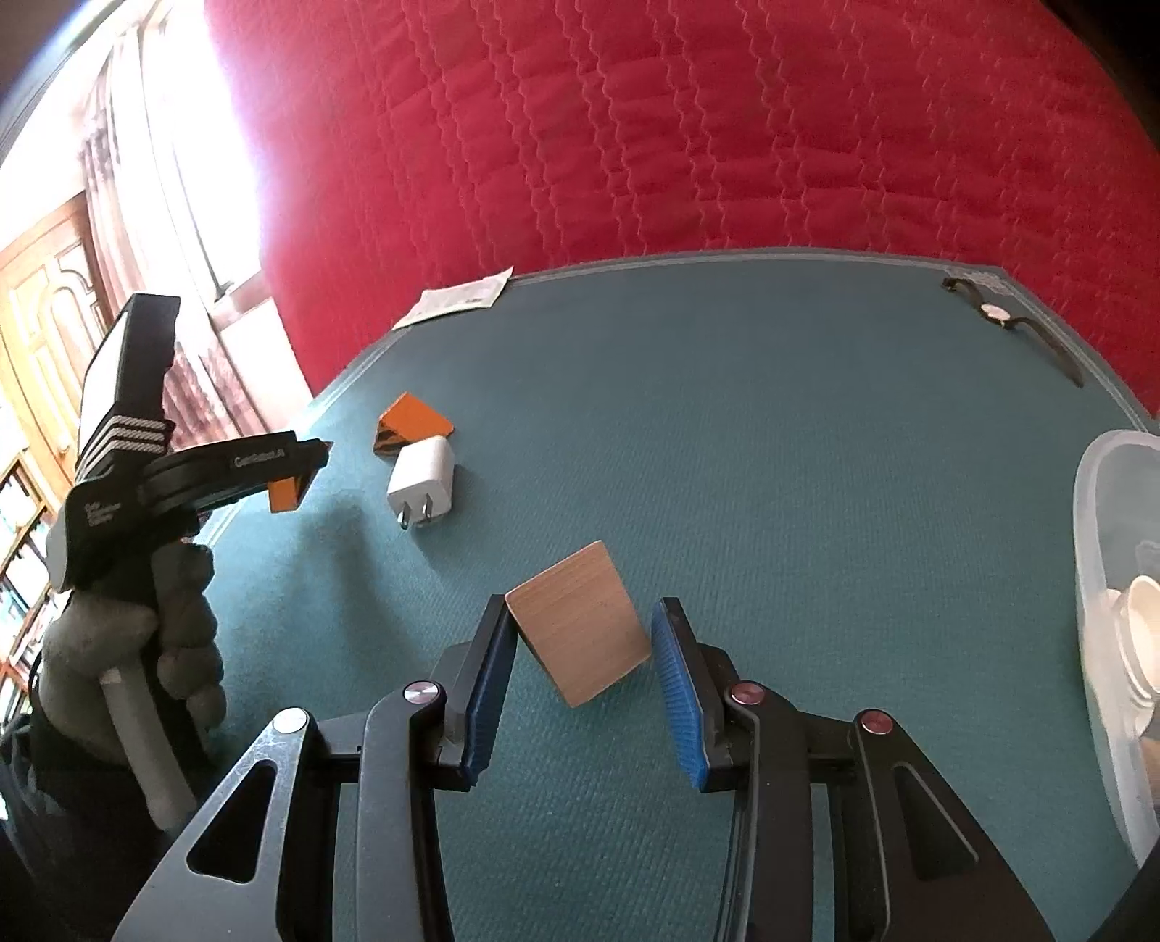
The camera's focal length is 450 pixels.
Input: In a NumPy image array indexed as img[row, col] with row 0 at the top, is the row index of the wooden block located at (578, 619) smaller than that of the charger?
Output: no
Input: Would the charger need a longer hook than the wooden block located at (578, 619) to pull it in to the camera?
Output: yes
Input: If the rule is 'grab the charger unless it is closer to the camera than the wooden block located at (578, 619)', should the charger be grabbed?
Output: yes
